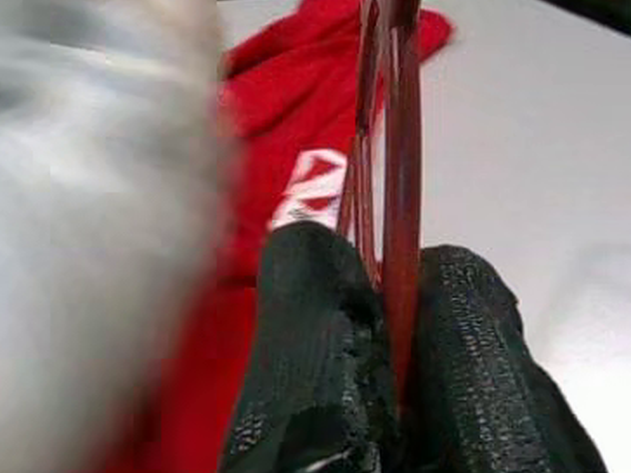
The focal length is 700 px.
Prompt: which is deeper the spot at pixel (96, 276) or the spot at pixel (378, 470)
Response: The spot at pixel (96, 276).

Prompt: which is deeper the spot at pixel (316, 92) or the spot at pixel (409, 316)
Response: The spot at pixel (316, 92).

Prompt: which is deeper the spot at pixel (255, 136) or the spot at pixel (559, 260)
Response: The spot at pixel (255, 136).

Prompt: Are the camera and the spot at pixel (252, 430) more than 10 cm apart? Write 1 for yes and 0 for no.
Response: 0

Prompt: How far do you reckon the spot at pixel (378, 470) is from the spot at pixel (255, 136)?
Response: Approx. 34.3 cm.

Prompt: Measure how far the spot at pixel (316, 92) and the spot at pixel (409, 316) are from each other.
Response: Approx. 38.0 cm.

